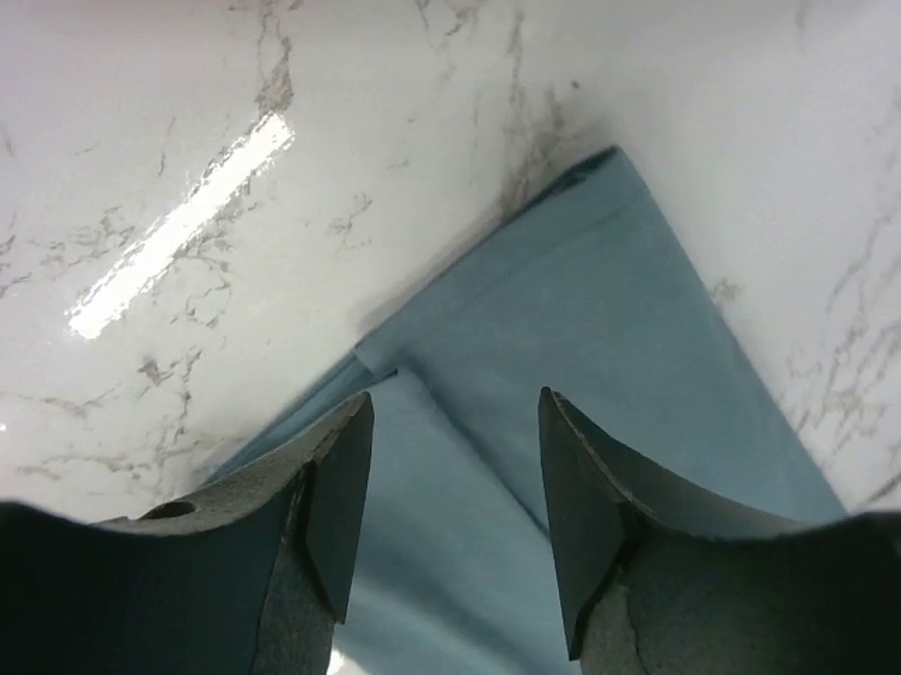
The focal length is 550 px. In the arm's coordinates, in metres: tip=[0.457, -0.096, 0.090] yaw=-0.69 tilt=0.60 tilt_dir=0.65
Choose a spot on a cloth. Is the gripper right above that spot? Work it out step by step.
Cloth: at (583, 301)
Where the gripper would land: (424, 328)
Gap right in the image: about 0.066 m
Gap up in the image: about 0.009 m
Image right, in the arm's axes = (cos(yaw), sin(yaw)) = (cos(-0.69), sin(-0.69)) = (0.771, -0.637)
Image up, in the arm's axes = (-sin(yaw), cos(yaw)) = (0.637, 0.771)
Move = gap right * image right + gap up * image up = 0.066 * (0.771, -0.637) + 0.009 * (0.637, 0.771) = (0.057, -0.035) m
New position = tip + move = (0.457, -0.096) + (0.057, -0.035) = (0.514, -0.131) m
Distance to move = sqrt(0.057^2 + (-0.035)^2) = 0.067 m
Lined up (within 0.02 m)? 0.067 >= 0.02, so no
